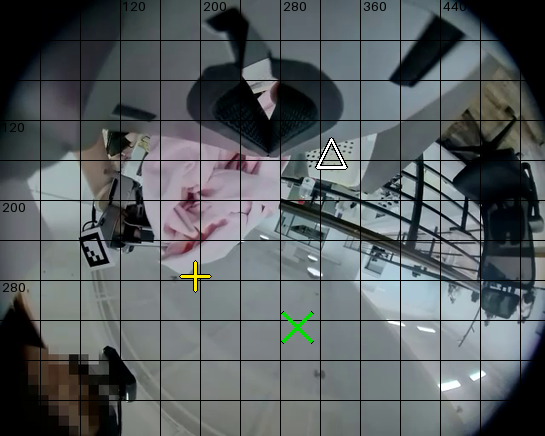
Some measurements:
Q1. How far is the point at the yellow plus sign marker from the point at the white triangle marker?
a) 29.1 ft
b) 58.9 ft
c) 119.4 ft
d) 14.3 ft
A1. d

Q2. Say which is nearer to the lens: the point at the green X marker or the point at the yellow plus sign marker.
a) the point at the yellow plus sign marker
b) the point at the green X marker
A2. b

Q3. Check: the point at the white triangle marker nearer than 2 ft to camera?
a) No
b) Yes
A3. b

